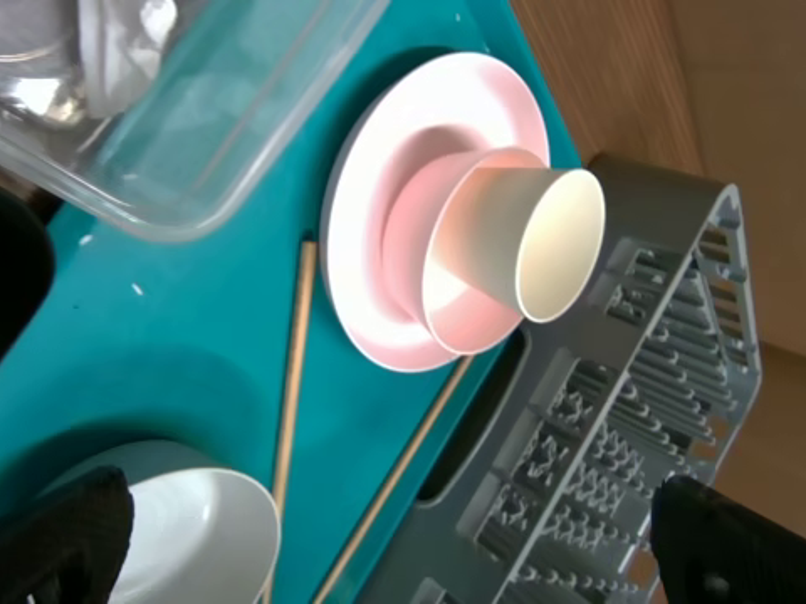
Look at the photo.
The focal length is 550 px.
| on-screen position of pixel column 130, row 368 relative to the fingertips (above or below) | above |
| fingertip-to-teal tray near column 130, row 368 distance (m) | 0.18 |
